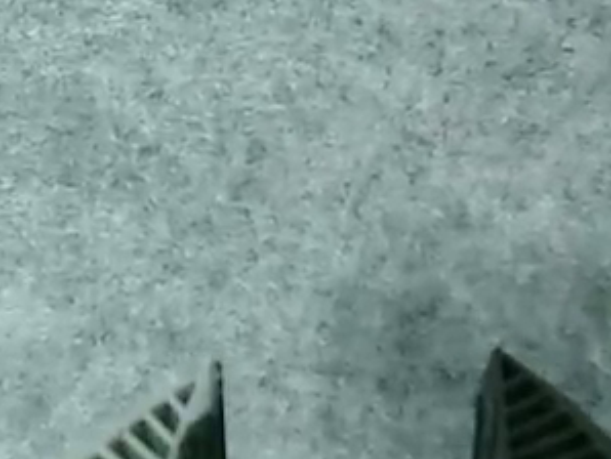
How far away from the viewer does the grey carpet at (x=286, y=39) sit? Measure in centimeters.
Maybe 16.8 cm.

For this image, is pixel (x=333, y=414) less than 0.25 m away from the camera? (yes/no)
Yes

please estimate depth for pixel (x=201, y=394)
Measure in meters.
0.122 m.

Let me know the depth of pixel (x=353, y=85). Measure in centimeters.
Its depth is about 16.7 cm.

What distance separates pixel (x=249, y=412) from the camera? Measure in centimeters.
Approximately 16.5 cm.

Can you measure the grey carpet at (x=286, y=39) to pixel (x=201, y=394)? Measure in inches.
About 2.9 in, straight-line.

